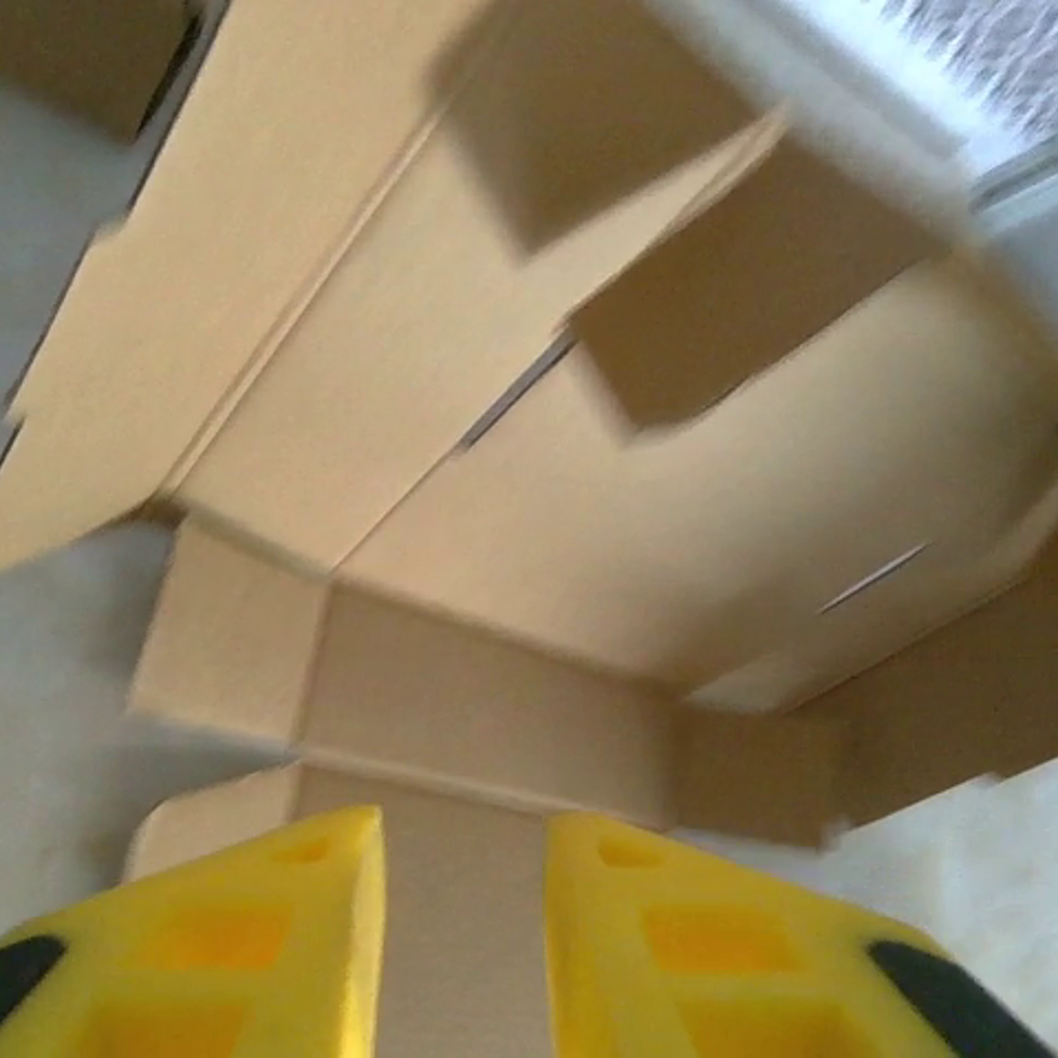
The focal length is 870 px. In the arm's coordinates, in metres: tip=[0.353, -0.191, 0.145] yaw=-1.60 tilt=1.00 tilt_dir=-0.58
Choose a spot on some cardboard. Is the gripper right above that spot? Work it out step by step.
Cardboard: at (102, 60)
Where the gripper would land: (93, 846)
Gap right in the image ~ -0.033 m
Gap up in the image ~ 0.181 m
Image right, in the arm's axes = (cos(yaw), sin(yaw)) = (cos(-1.60), sin(-1.60)) = (-0.029, -1.000)
Image up, in the arm's axes = (-sin(yaw), cos(yaw)) = (1.000, -0.029)
Move = gap right * image right + gap up * image up = -0.033 * (-0.029, -1.000) + 0.181 * (1.000, -0.029) = (0.182, 0.028) m
New position = tip + move = (0.353, -0.191) + (0.182, 0.028) = (0.535, -0.163) m
Length of the move = sqrt(0.182**2 + 0.028**2) = 0.184 m
Lined up (within 0.02 m)? 0.184 >= 0.02, so no
